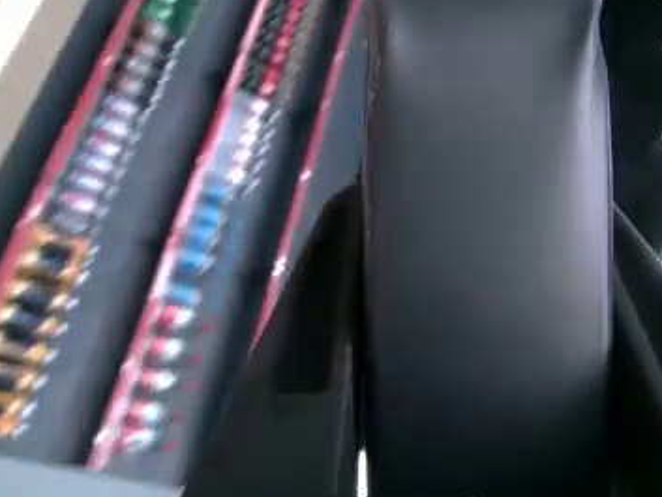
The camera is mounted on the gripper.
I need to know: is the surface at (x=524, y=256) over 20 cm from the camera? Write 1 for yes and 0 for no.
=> 0
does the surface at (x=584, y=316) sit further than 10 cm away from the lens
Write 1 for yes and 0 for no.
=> 0
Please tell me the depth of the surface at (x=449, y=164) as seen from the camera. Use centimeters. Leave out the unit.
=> 8.4
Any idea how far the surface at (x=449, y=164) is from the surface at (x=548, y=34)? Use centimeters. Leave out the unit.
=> 2.2
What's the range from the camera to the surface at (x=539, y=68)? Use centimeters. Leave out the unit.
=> 8.0
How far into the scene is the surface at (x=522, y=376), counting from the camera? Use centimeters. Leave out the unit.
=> 8.5
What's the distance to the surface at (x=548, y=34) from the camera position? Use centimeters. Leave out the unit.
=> 8.0
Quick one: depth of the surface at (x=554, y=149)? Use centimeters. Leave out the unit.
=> 8.1
